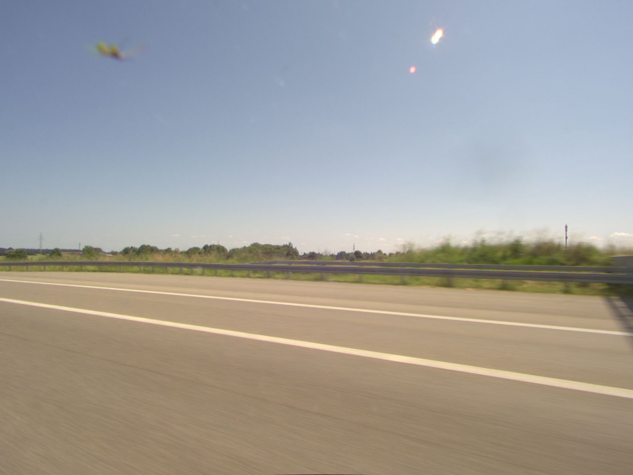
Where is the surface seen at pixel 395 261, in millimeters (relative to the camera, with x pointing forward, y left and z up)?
(20000, -4078, -1204)

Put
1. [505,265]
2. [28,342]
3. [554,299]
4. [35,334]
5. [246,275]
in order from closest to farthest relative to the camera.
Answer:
[28,342] < [35,334] < [554,299] < [505,265] < [246,275]

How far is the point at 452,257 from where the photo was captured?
18658 millimetres

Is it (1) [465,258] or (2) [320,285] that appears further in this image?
(1) [465,258]

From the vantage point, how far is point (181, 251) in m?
30.1

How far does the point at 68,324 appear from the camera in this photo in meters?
7.74

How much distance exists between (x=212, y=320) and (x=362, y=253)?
13940mm

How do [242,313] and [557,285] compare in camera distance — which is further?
[557,285]

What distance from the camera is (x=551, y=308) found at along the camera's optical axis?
33.0 ft

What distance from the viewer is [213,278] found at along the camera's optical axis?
66.6 feet

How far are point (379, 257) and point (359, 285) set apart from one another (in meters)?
6.37

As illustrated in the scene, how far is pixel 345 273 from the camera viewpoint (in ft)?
58.2

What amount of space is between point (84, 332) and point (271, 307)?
430cm

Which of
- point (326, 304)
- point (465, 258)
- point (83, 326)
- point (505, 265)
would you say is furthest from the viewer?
point (465, 258)

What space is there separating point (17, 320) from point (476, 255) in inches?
663

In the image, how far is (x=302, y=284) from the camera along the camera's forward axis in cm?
1715

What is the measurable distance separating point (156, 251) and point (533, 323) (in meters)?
27.7

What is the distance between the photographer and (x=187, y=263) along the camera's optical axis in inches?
1131

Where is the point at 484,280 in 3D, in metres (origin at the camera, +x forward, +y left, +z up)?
(15.09, -6.53, -1.62)

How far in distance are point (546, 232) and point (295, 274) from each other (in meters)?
12.8

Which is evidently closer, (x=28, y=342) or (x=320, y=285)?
(x=28, y=342)

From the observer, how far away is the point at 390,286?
16.0 meters

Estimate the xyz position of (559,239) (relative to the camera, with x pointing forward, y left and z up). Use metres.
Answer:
(16.93, -10.62, -0.07)
